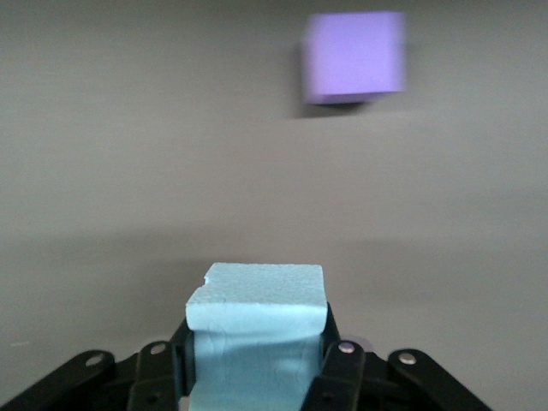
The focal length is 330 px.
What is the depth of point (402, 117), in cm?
32.7
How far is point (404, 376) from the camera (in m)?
0.100
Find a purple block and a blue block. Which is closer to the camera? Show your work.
Purple block: at (353, 57), depth ~ 26.1 cm
Blue block: at (258, 312), depth ~ 13.2 cm
Depths: 13.2 < 26.1
Closer: blue block
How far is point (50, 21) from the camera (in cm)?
29.6
